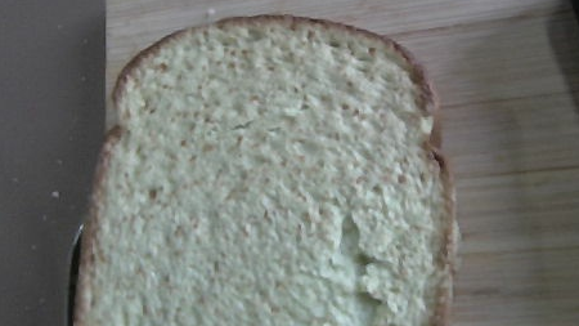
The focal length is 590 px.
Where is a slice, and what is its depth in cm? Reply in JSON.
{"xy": [270, 233], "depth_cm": 16.9}
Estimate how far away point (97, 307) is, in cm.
17.4
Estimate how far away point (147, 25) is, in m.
0.21
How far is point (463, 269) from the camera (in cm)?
17.5
